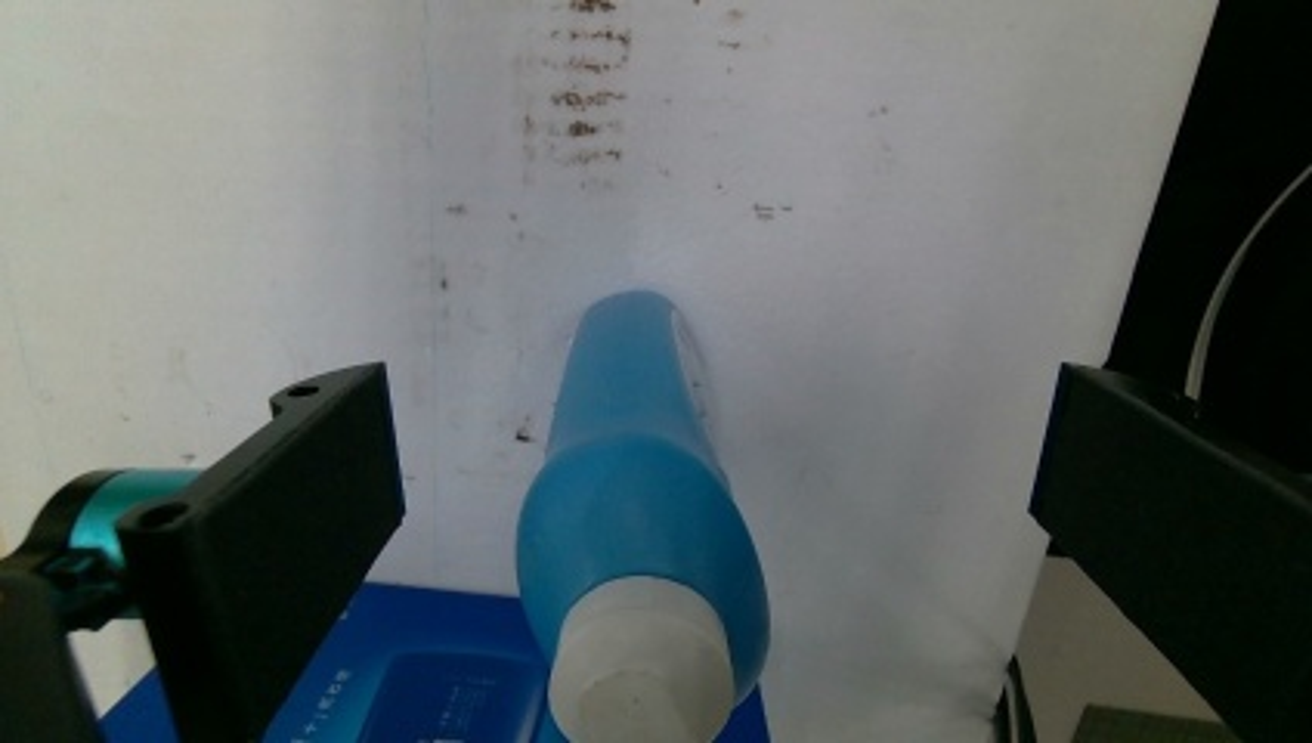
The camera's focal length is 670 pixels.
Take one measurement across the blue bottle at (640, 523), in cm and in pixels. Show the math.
True span ≈ 4.7 cm
Edges: (517, 556), (733, 499)
Span in the image = sqrt((733 - 517)^2 + (556 - 499)^2) = 223 px
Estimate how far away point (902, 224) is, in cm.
28.1
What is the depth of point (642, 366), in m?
0.194
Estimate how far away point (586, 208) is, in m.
0.277
